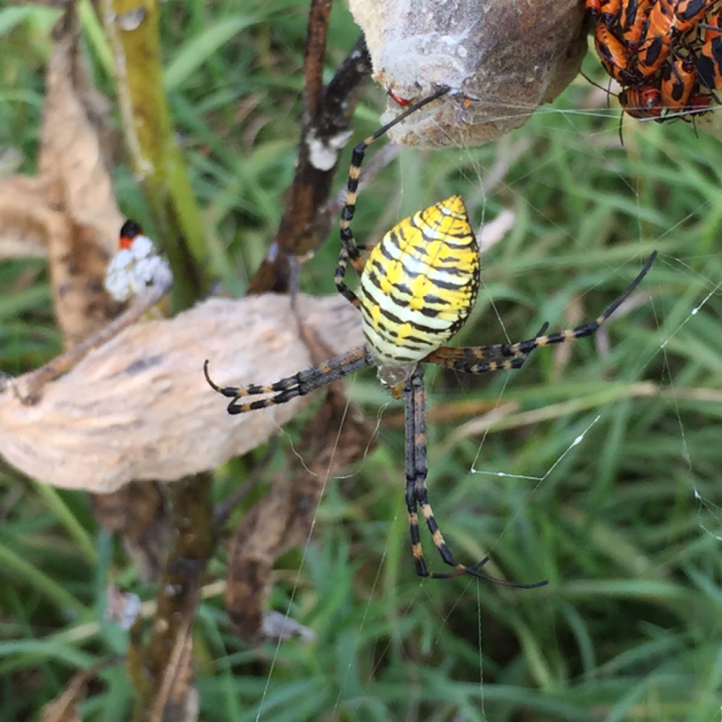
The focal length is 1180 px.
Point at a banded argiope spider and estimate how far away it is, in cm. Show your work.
Pixel: (414, 330)
Edge pixels: (417, 571), (425, 98)
Size in the image = sqrt((425 - 417)^2 + (571 - 98)^2) = 473 px
Real size: about 5.2 cm
Depth = focal length * real size / size in the image = 1180 * 5.2 / 473 = 13.0 cm
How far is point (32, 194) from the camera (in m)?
0.143
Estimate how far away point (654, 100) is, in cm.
10.4
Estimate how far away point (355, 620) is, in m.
0.182
